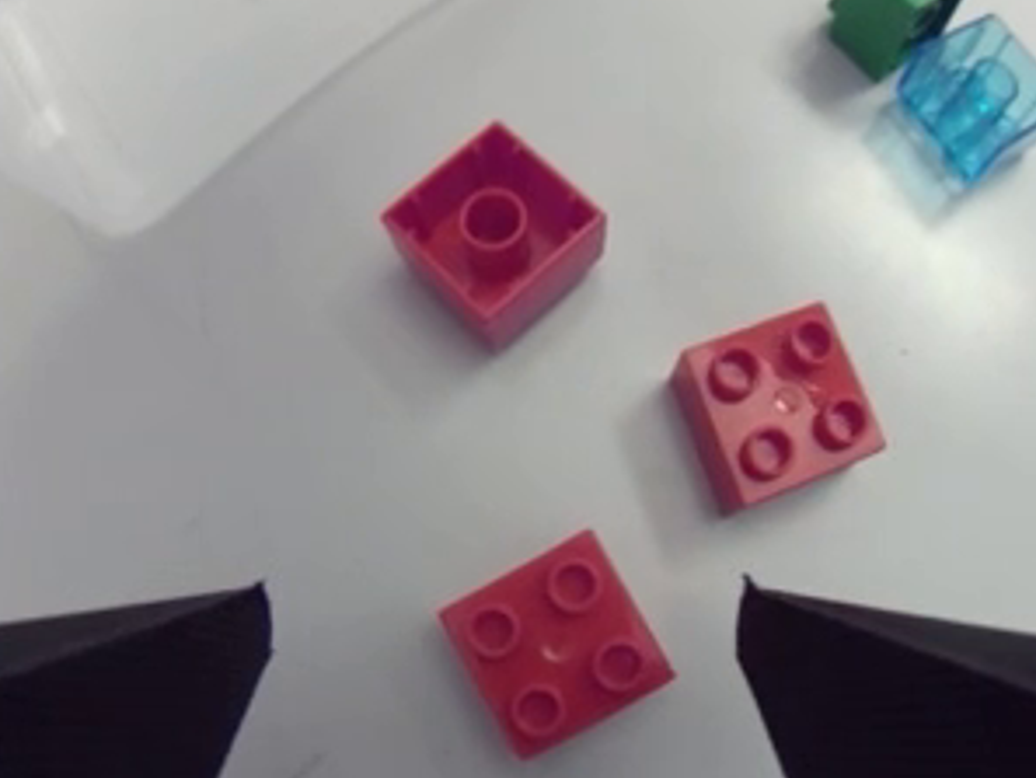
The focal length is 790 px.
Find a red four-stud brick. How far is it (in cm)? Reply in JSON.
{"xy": [559, 643], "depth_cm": 13.3}
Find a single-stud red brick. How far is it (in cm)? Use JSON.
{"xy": [490, 228], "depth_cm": 15.7}
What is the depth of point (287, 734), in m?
0.151
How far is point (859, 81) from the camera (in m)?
0.176
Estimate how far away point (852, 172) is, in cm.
17.0
